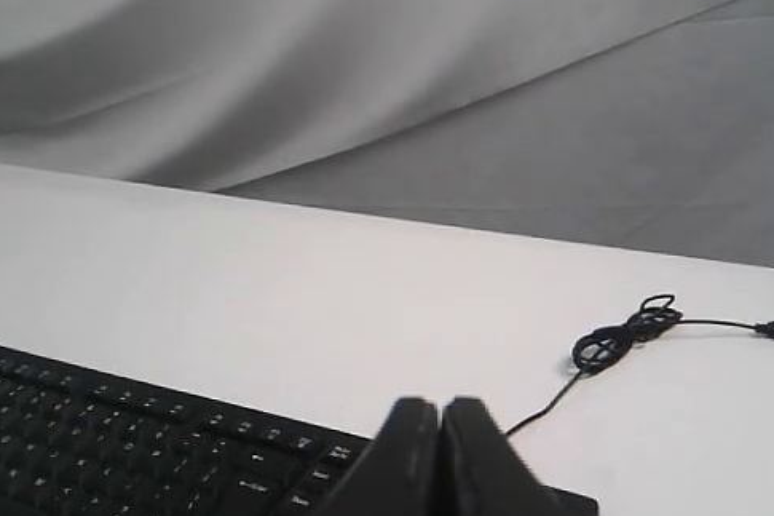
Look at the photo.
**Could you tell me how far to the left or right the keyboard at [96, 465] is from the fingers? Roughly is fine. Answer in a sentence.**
The lateral shift required before the jaws line up with the keyboard at [96, 465] is 17 cm to the left.

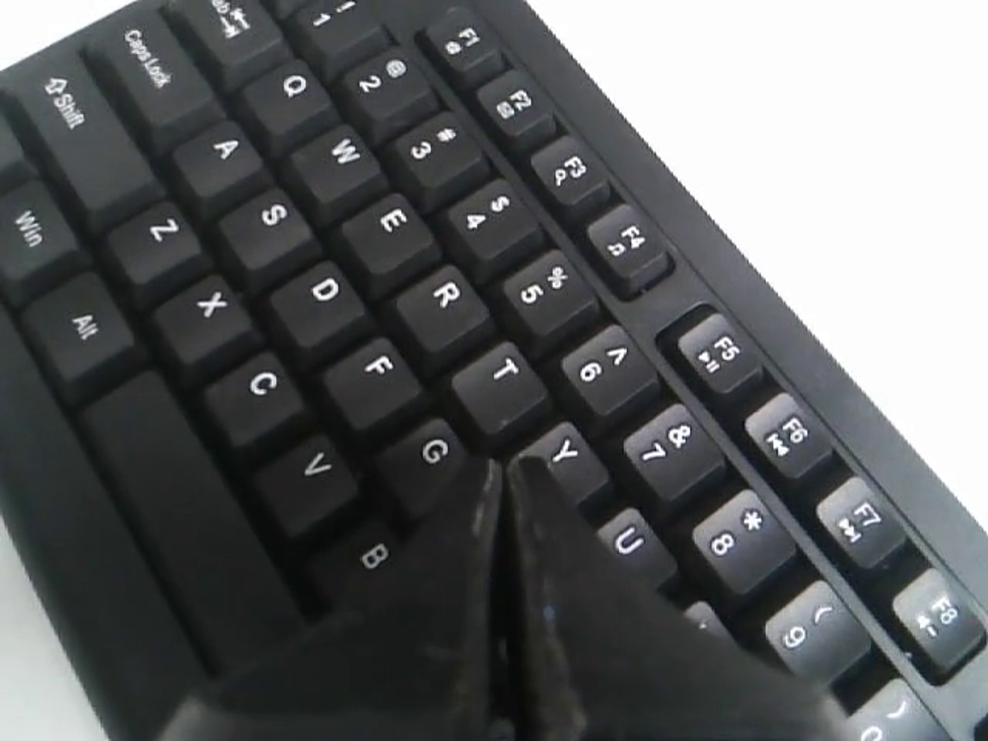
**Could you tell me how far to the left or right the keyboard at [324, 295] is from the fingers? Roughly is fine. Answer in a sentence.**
The lateral shift required before the jaws line up with the keyboard at [324, 295] is 3 cm to the left.

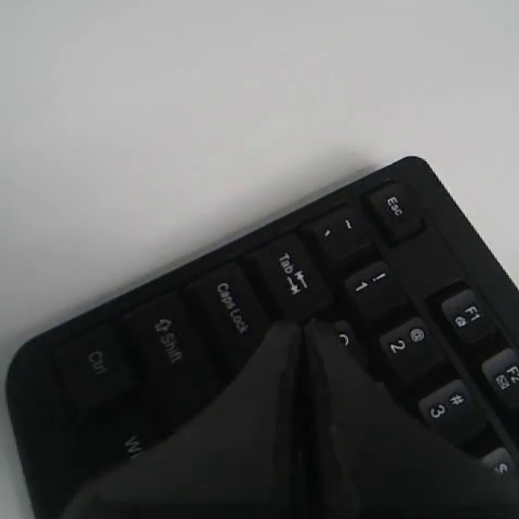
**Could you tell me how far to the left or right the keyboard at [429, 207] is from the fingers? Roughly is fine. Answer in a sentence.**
The lateral shift required before the jaws line up with the keyboard at [429, 207] is 4 cm to the right.

